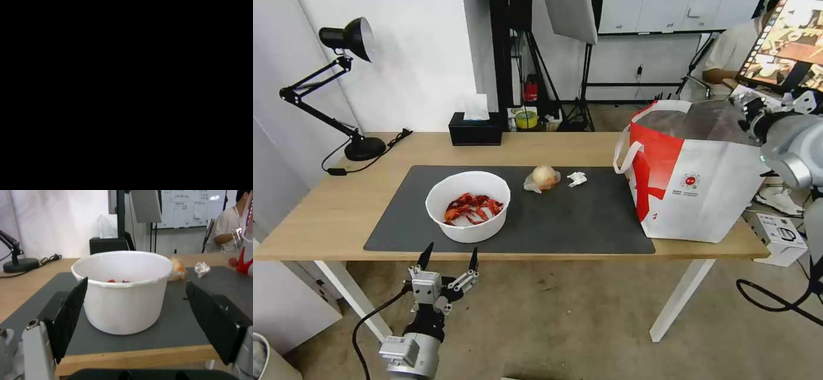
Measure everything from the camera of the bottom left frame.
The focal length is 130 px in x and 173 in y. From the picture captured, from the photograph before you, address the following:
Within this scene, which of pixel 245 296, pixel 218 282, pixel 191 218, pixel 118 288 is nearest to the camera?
pixel 118 288

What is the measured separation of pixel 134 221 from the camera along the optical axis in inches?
108.38

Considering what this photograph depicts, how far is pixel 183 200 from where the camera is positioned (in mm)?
2658

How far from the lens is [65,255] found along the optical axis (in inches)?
31.86

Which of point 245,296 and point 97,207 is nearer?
point 245,296

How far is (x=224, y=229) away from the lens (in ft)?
5.838

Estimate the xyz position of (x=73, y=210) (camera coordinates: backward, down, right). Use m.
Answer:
(-0.753, -0.327, -0.309)

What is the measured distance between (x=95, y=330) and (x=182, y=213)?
2.998 metres

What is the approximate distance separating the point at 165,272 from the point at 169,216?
108.36 inches

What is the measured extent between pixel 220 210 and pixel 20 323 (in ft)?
11.950

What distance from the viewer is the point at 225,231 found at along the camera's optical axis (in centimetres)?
177.5

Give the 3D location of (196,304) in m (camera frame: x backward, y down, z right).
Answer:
(-0.109, 0.013, 0.060)

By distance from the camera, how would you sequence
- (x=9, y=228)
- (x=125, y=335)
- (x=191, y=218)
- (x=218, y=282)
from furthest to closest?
(x=191, y=218)
(x=9, y=228)
(x=218, y=282)
(x=125, y=335)

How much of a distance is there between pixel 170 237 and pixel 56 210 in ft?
8.766

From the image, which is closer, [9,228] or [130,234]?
[9,228]

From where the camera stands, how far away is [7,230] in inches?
28.39

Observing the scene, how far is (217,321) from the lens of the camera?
8.6cm

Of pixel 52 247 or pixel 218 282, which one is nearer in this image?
pixel 218 282

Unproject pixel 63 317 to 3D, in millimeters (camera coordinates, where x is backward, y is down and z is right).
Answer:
(-86, 17, -43)

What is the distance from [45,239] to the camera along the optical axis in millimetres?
777

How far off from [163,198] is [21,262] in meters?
2.670

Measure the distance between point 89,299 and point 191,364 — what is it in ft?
0.699

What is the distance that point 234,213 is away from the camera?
5.786 feet
